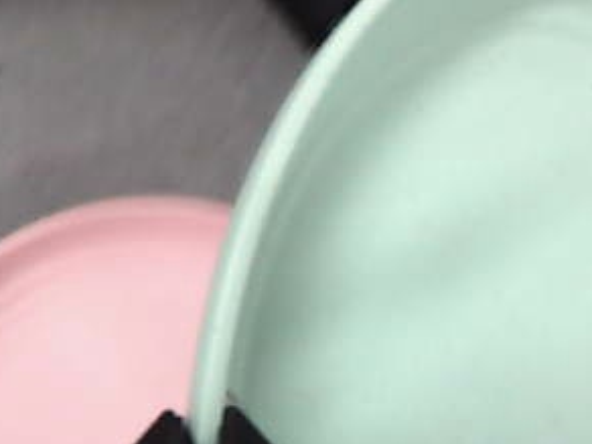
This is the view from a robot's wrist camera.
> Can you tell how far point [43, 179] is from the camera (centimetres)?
35.6 centimetres
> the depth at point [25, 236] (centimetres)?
32.1 centimetres
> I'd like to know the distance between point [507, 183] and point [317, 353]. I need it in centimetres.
5.0 centimetres
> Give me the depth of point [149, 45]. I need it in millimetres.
396 millimetres
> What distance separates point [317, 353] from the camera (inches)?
6.0 inches
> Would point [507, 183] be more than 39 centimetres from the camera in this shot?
no
